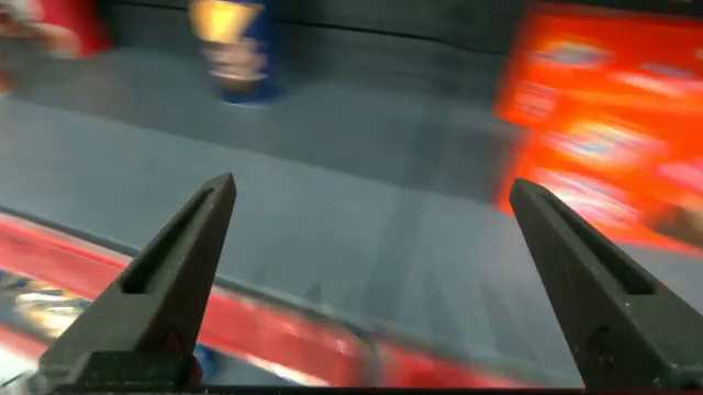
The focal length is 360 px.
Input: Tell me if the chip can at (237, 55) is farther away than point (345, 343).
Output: Yep.
